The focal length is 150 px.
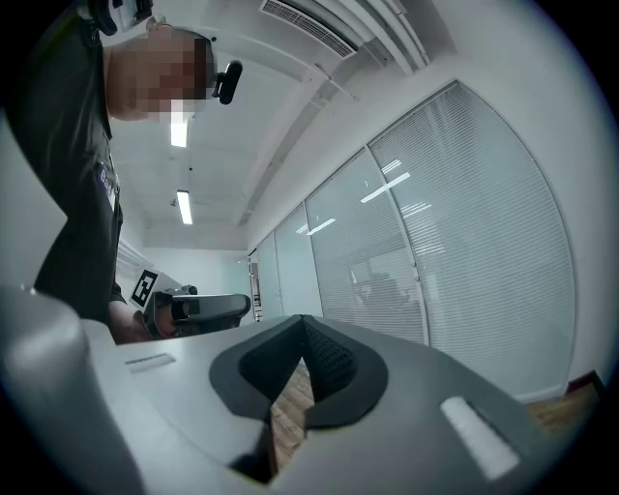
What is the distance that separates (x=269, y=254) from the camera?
329.8cm

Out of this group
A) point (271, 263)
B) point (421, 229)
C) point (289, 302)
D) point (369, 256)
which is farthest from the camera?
point (271, 263)

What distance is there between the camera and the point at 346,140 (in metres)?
1.496

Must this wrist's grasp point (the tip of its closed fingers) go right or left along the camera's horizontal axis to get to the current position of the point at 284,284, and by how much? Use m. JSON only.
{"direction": "left", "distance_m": 0.436}

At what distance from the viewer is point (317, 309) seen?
1.854 metres

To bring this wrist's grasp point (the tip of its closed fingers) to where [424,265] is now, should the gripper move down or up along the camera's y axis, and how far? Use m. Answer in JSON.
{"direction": "down", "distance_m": 0.101}

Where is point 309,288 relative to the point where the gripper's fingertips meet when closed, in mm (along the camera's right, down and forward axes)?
(13, 578, 1932)

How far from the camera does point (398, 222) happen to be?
1.073 m

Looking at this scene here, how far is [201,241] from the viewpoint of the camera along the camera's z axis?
399.8 cm

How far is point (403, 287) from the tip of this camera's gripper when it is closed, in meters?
1.219

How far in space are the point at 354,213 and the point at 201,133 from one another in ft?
8.854

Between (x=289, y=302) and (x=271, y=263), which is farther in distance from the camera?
(x=271, y=263)

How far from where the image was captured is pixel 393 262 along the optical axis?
1.105 metres

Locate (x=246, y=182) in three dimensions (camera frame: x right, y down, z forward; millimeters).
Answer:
(-1489, -1488, 3179)

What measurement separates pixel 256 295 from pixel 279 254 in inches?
96.06

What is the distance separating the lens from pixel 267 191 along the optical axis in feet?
11.358

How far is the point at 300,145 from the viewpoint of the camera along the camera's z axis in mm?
2328

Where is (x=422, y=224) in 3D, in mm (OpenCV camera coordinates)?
(849, -148, 929)

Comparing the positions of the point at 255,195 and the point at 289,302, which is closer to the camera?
the point at 289,302

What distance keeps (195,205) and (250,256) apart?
91.60 inches

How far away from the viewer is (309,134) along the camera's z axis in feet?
6.870

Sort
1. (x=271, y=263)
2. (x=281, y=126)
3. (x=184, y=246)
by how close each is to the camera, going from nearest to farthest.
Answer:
(x=281, y=126), (x=271, y=263), (x=184, y=246)

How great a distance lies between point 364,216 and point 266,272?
108.09 inches

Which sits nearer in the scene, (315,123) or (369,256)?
(369,256)

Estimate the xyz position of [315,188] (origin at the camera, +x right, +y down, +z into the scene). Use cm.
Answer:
(9.9, -78.0, 193.6)

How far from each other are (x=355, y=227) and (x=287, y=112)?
6.380ft

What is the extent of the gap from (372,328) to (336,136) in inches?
88.17
